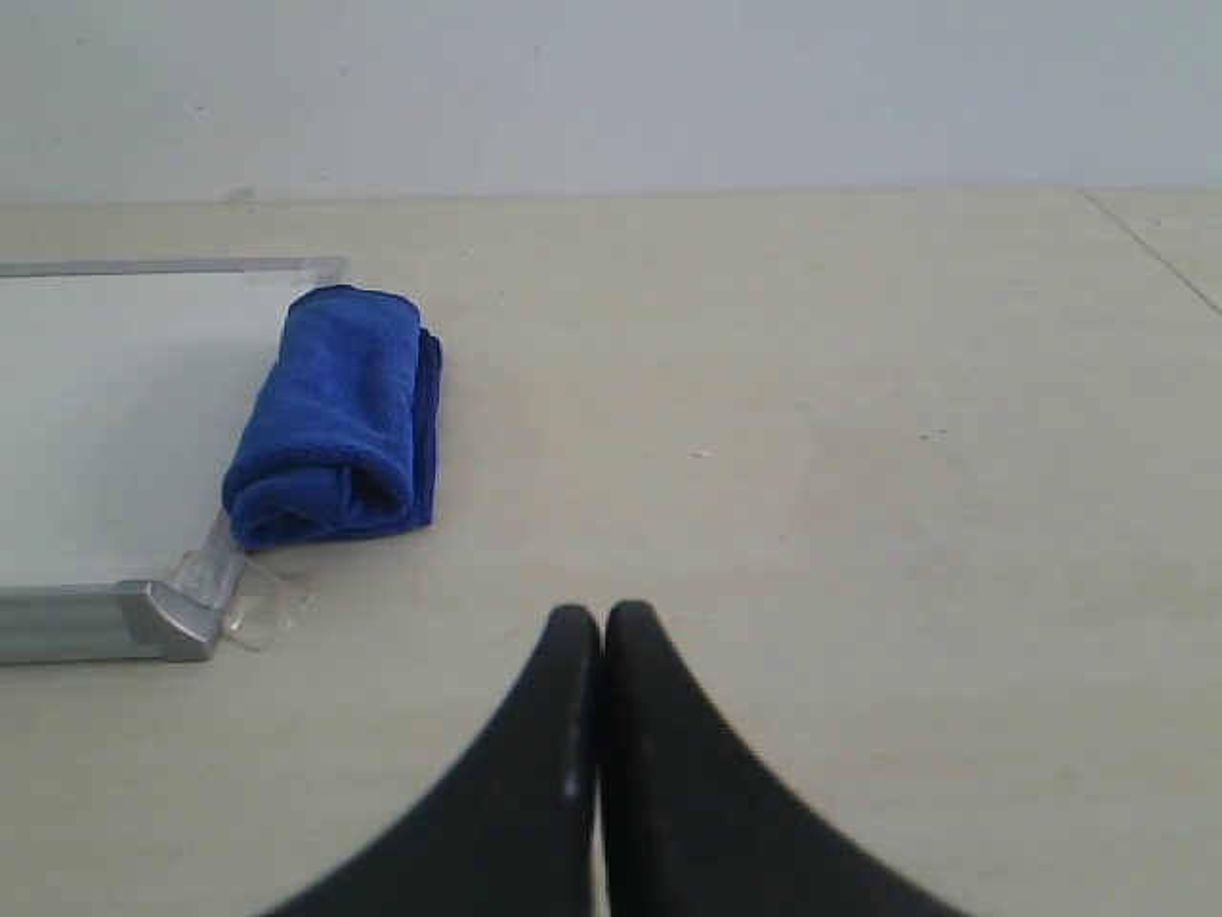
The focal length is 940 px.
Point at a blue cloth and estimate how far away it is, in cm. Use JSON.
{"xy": [337, 449], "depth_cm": 35.7}
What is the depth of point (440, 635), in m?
0.340
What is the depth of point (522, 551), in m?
0.374
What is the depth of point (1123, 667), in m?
0.327
